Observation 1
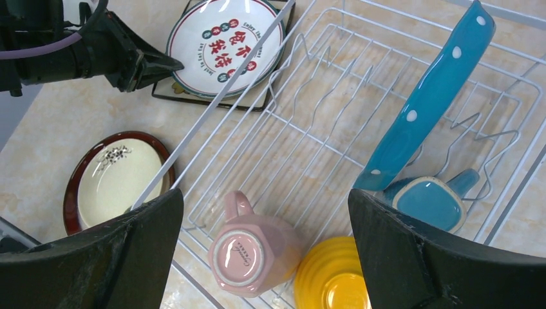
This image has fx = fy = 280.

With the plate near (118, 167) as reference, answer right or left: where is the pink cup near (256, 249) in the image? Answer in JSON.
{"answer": "right"}
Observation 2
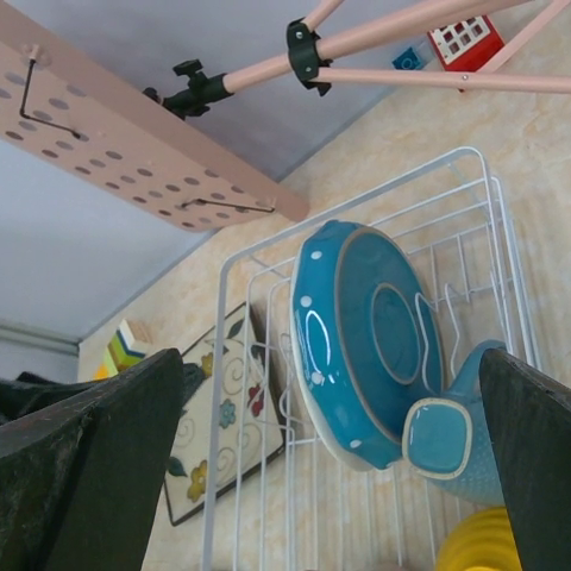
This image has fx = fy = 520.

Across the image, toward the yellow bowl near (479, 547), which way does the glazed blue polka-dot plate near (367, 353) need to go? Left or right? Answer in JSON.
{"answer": "right"}
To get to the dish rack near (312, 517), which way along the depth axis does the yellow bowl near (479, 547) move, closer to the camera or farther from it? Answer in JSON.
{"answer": "farther"}
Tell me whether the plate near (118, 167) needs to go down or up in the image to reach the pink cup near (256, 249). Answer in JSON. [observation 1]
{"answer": "down"}
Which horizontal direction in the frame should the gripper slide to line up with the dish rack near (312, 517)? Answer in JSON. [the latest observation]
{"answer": "left"}
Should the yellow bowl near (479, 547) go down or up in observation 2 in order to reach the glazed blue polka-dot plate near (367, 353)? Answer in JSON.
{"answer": "up"}
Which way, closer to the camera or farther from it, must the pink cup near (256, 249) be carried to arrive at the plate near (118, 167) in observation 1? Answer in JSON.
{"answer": "farther"}
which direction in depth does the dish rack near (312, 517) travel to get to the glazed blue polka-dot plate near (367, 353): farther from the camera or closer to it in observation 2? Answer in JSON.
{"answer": "closer"}
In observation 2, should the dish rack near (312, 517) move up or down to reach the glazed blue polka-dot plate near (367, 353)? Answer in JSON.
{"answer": "up"}
